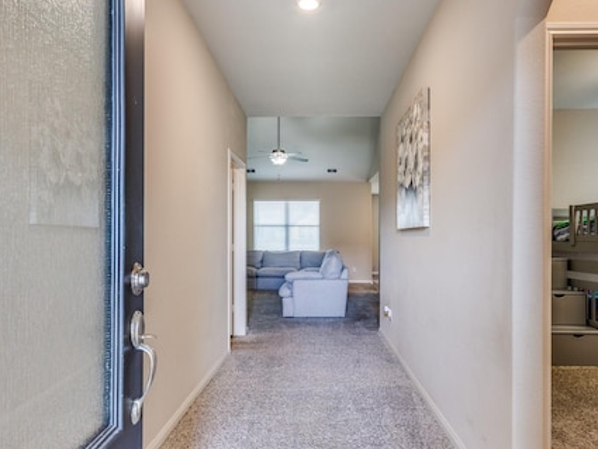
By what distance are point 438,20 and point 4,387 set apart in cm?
273

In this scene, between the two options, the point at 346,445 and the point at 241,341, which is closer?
the point at 346,445

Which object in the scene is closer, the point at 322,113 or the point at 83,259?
the point at 83,259

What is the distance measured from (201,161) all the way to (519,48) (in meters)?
2.16

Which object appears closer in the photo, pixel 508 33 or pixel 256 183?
pixel 508 33

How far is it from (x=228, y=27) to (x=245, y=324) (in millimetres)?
3049

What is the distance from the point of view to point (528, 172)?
1454 mm

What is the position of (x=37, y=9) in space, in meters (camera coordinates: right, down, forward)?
(-0.44, -0.36, 0.72)

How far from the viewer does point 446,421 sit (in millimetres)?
2186

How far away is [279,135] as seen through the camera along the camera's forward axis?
7.31m

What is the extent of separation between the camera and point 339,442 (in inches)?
83.2

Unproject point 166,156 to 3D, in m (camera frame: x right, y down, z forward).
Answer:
(-0.72, -0.37, 2.29)

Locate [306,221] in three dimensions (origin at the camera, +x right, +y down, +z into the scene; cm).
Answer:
(19, -6, 1048)

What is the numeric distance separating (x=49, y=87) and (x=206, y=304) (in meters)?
2.50

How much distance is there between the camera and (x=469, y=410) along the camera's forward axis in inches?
74.1

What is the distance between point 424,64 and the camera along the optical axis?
9.28ft

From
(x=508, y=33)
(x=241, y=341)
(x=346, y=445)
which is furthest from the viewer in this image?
(x=241, y=341)

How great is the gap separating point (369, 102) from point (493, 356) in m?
3.24

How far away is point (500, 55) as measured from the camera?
163 cm

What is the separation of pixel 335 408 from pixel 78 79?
2.34m

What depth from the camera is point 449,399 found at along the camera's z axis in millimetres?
2172

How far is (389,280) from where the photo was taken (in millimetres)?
4167

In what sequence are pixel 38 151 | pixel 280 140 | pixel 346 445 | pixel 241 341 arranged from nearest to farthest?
pixel 38 151
pixel 346 445
pixel 241 341
pixel 280 140
